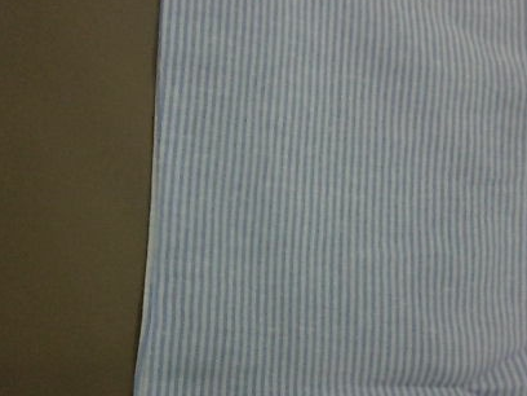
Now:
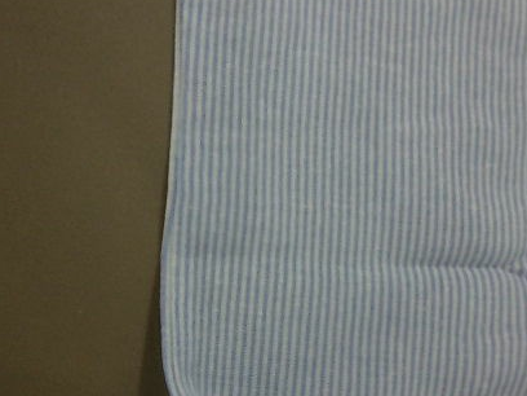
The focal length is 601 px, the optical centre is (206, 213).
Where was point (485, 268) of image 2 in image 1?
[444, 388]
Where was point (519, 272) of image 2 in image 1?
[477, 392]
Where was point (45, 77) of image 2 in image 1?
[30, 209]
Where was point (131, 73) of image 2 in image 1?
[110, 204]
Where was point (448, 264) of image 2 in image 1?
[409, 385]
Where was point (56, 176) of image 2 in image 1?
[36, 303]
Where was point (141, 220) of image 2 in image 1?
[116, 345]
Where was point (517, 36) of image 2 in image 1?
[472, 167]
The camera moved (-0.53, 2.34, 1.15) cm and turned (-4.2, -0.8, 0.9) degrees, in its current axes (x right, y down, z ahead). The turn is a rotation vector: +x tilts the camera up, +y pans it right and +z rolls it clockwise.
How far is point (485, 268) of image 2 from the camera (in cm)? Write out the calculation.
In image 1: (444, 388)
Lens distortion: small
With the camera's turn undone = (444, 388) rotated by (4.2, 0.8, -0.9) degrees = (452, 338)
Shift in y = 338 - 268 = 70 px
Pixels from centre = 338 - 213 = 125 px
Depth = (focal length * move down - pixels from centre * move ahead) / shift = (601 * 2.34 - 125 * 1.15) / 70 = (1406.34 - 143.75) / 70 = 1262.59 / 70 = 18.0 cm
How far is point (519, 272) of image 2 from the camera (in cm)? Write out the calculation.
In image 1: (477, 392)
Lens distortion: small
With the camera's turn undone = (477, 392) rotated by (4.2, 0.8, -0.9) degrees = (484, 342)
Shift in y = 342 - 272 = 70 px
Pixels from centre = 342 - 213 = 129 px
Depth = (focal length * move down - pixels from centre * move ahead) / shift = (601 * 2.34 - 129 * 1.15) / 70 = (1406.34 - 148.35) / 70 = 1257.99 / 70 = 18.0 cm
